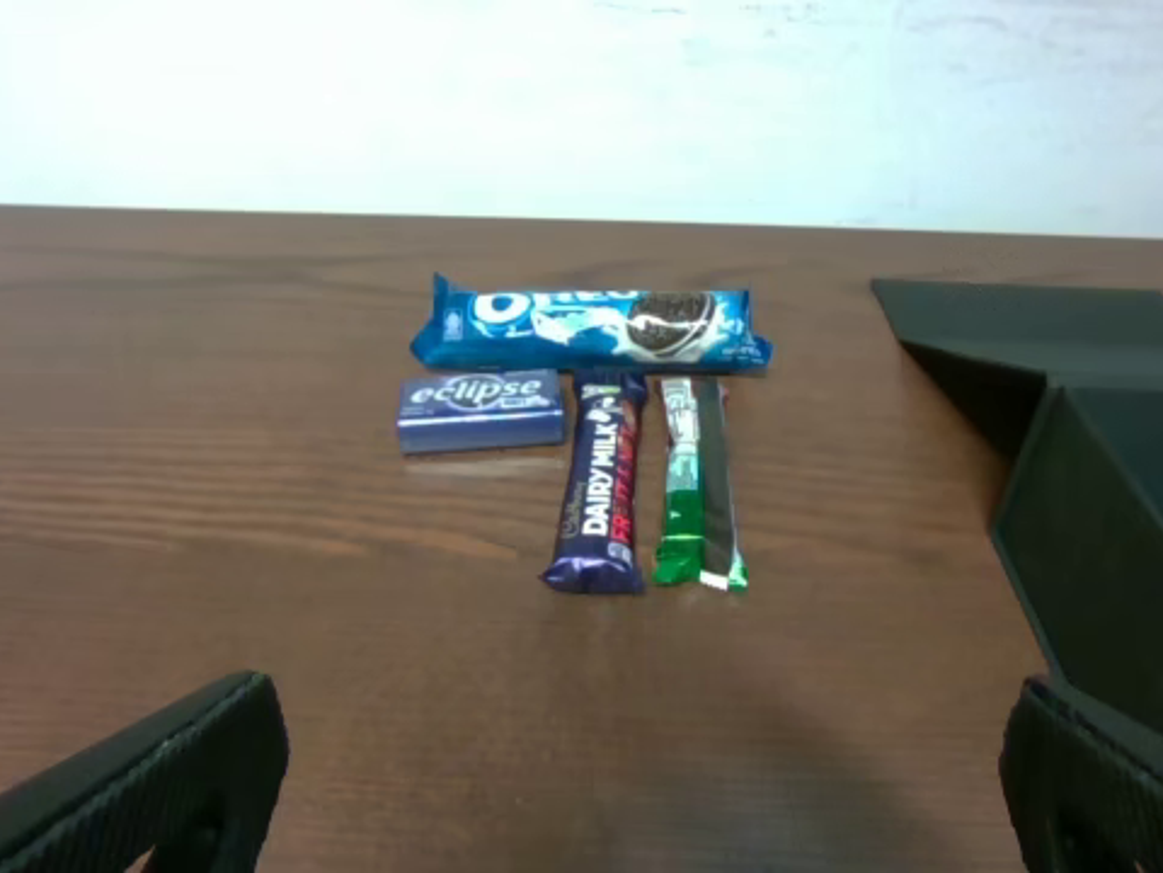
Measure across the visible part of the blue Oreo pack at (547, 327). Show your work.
True size ≈ 17.6 cm
Endpoints: (431, 322), (762, 338)
Size in pixels = √((762 - 431)² + (338 - 322)²) = 331 px
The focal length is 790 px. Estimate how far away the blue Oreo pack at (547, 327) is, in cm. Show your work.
Distance = focal length · true size / size in pixels = 790 · 17.6 / 331 = 42.0 cm
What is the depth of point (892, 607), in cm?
31.6
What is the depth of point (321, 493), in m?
0.360
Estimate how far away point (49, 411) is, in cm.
40.2
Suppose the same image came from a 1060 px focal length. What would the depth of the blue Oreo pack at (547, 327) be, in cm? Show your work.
Distance = focal length · true size / size in pixels = 1060 · 17.6 / 331 = 56.4 cm
